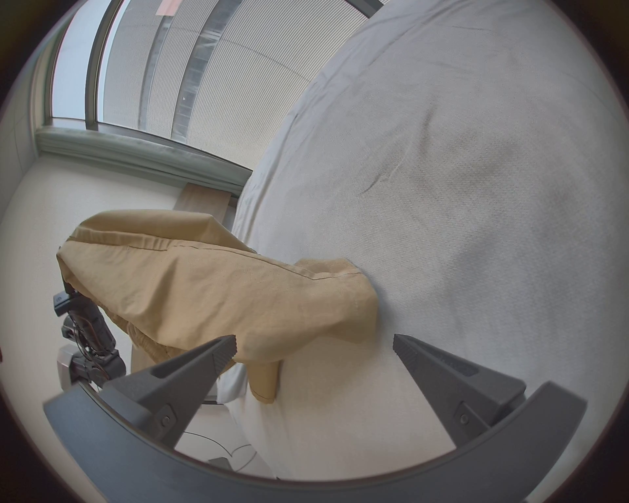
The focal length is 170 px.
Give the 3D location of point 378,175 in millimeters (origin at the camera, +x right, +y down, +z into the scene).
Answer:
(70, -83, 169)

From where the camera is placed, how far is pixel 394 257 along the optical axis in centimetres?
13.7

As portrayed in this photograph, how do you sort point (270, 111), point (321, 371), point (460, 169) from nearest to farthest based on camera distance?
1. point (460, 169)
2. point (321, 371)
3. point (270, 111)

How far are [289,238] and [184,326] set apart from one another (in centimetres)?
23.3

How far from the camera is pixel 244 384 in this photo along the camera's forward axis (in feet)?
1.179

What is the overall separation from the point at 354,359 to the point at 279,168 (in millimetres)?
560

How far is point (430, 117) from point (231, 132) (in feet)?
4.434

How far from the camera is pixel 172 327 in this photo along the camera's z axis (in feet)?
0.386

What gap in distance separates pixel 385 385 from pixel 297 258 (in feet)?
0.696

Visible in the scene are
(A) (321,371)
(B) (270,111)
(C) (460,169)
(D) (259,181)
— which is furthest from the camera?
(B) (270,111)

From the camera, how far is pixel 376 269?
0.150 m

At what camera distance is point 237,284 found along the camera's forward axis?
0.456 ft

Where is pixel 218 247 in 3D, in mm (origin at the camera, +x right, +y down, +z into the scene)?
(-103, -5, 166)

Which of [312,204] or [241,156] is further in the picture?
[241,156]

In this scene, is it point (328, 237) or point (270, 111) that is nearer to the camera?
point (328, 237)

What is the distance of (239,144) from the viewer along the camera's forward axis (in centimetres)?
108.7

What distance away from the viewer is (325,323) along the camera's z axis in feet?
0.374

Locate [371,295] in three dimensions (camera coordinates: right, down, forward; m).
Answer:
(0.047, 0.035, 0.131)

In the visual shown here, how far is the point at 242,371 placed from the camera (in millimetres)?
365

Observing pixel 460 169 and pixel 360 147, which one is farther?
pixel 360 147

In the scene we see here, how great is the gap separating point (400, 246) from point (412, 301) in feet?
0.152

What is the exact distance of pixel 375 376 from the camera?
0.121 m

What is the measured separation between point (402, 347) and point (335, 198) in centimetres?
19.4
